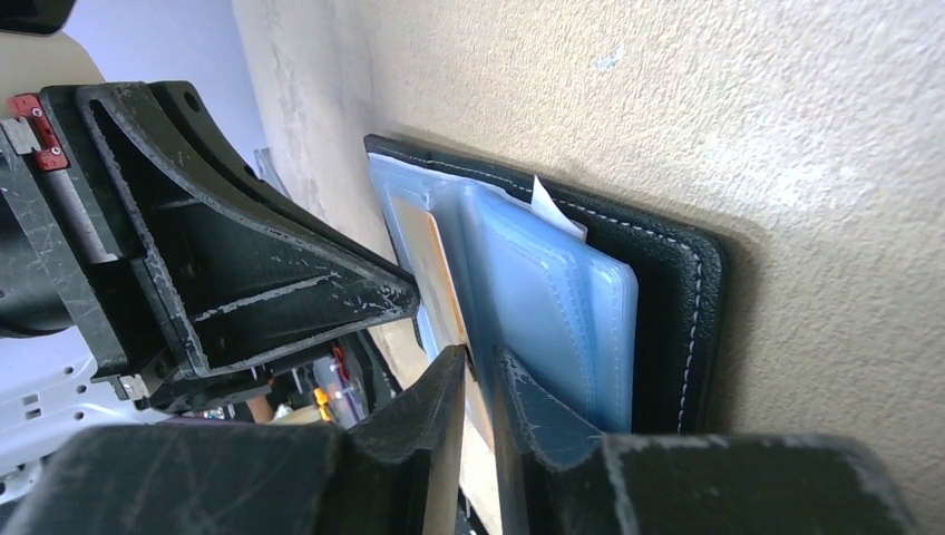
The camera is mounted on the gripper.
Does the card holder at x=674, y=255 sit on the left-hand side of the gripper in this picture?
No.
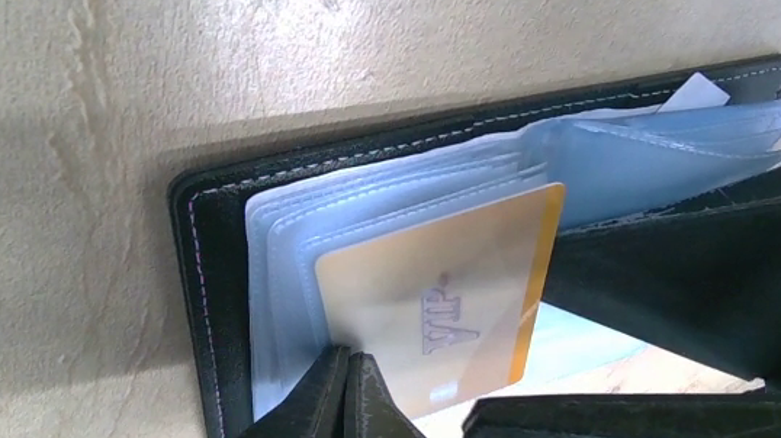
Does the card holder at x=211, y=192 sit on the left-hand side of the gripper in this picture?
Yes.
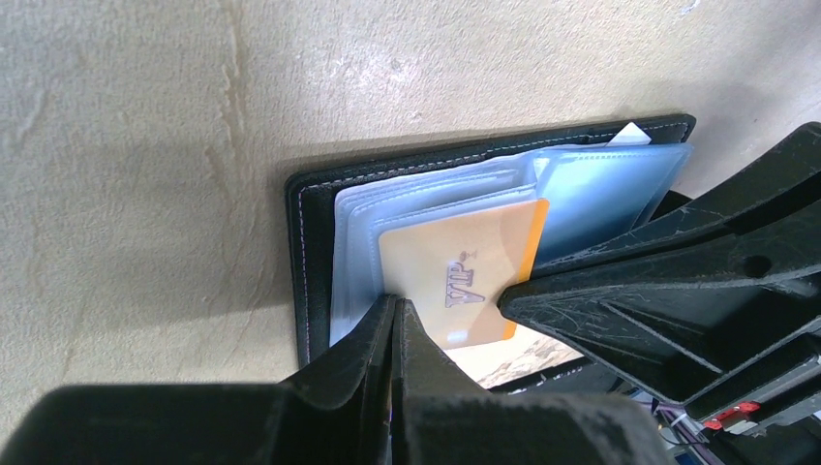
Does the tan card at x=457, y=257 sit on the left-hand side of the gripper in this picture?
No.
